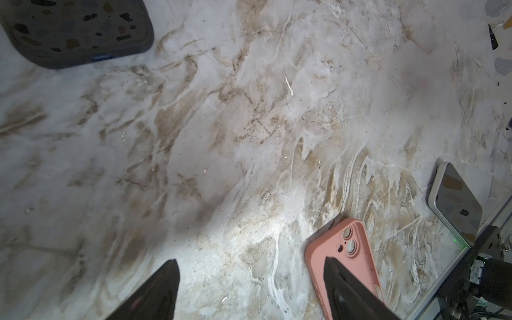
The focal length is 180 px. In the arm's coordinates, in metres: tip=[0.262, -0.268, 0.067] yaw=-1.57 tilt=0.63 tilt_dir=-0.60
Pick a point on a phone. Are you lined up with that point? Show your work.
Phone: pixel (454, 203)
Where the gripper would land if it went straight down: (223, 237)
Error right in the image ~ 0.336 m
Error up in the image ~ 0.008 m
Image right, in the arm's axes = (cos(yaw), sin(yaw)) = (cos(-1.57), sin(-1.57)) = (0.001, -1.000)
Image up, in the arm's axes = (-sin(yaw), cos(yaw)) = (1.000, 0.001)
Move = error right * image right + error up * image up = 0.336 * (0.001, -1.000) + 0.008 * (1.000, 0.001) = (0.008, -0.336) m
Target = tip + move = (0.262, -0.268) + (0.008, -0.336) = (0.270, -0.604) m
Distance to move = sqrt(0.008**2 + (-0.336)**2) = 0.336 m
Lined up (within 0.02 m)? 0.336 >= 0.02, so no
